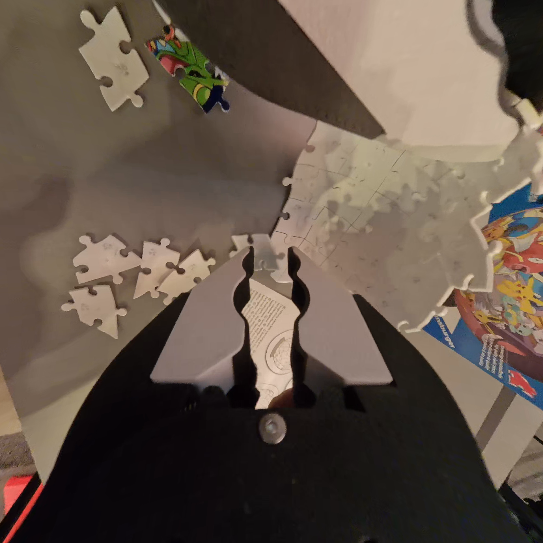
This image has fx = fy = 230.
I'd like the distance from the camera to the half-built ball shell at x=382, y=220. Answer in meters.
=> 0.153 m.
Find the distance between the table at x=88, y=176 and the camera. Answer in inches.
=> 5.2 in.
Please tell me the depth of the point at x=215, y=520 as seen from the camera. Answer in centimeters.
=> 3.8 cm.
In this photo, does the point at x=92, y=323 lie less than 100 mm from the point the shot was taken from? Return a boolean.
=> False
